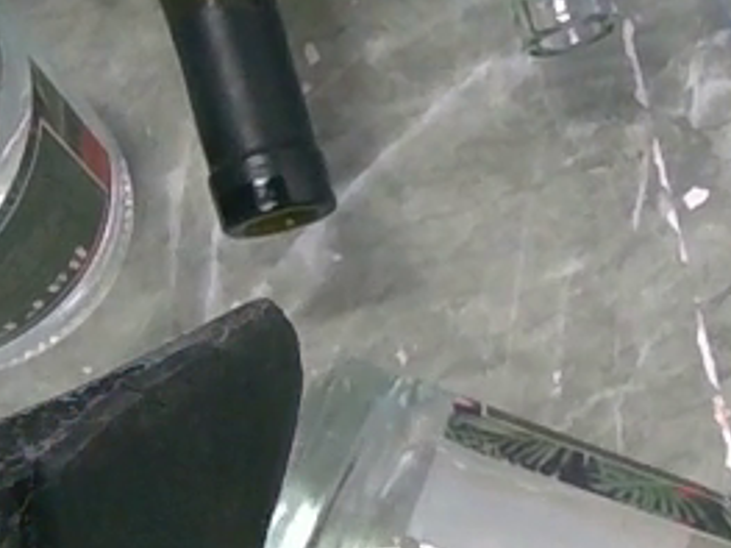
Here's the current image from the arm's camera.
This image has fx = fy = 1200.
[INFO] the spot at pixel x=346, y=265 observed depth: 37.7 cm
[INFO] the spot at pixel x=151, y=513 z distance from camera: 11.5 cm
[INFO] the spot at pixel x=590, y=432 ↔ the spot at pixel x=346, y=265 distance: 9.0 cm
